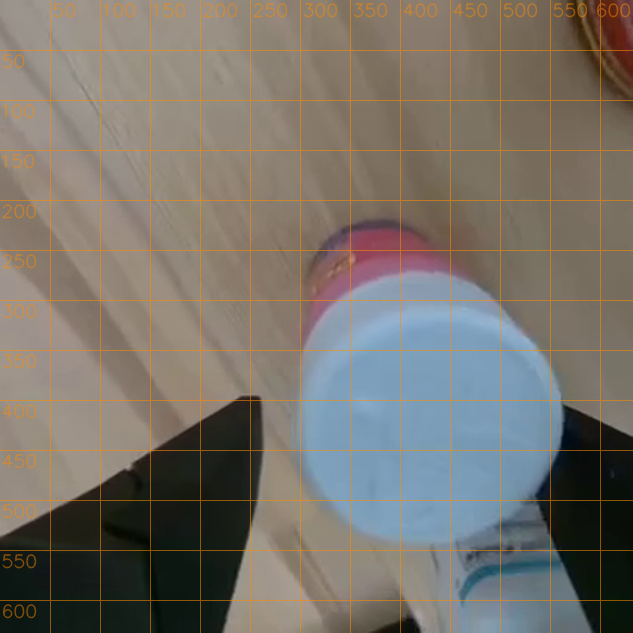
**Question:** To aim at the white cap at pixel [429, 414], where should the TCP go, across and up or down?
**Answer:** Jog 0.0 inches to the right and 0.7 inches up.

